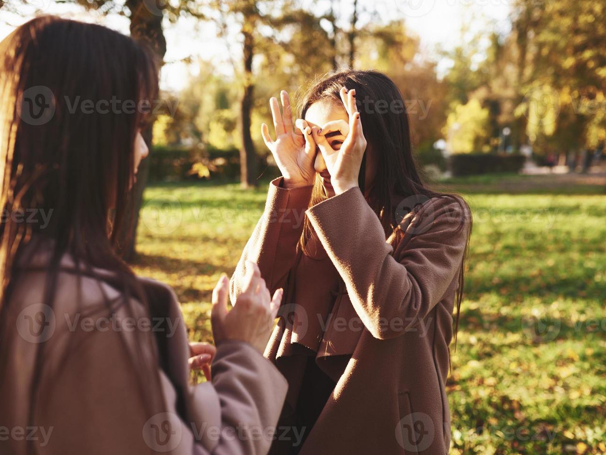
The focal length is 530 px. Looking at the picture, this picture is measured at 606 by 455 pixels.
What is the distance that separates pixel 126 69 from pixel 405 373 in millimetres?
1196

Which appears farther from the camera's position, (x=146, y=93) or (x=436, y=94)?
(x=436, y=94)

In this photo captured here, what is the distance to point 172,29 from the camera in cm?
980

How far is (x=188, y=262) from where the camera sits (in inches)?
362

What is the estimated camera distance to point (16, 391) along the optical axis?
939mm

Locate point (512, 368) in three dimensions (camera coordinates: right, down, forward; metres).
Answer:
(2.00, 1.34, 4.98)

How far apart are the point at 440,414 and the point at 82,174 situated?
1.30m

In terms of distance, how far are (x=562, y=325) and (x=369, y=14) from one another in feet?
47.9

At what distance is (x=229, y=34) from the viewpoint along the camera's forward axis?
10.6 metres

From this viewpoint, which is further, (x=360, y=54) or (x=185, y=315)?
(x=360, y=54)

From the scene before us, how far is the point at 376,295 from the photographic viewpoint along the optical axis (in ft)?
4.94

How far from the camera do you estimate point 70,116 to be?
104 centimetres

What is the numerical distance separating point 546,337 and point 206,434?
5550 millimetres

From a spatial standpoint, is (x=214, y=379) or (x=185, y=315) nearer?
(x=214, y=379)

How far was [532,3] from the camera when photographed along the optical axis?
842 inches

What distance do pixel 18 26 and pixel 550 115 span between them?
23.4m

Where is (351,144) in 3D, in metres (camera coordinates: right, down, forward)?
(0.15, -0.25, 1.61)

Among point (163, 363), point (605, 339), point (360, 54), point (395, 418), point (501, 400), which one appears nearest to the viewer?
point (163, 363)

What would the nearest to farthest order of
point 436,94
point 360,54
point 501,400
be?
point 501,400
point 360,54
point 436,94

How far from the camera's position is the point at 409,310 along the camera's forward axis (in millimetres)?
1542

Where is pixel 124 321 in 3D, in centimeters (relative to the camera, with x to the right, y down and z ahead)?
(-32, 17, 97)

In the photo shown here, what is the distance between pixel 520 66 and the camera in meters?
27.7

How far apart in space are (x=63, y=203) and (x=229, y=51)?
39.3ft
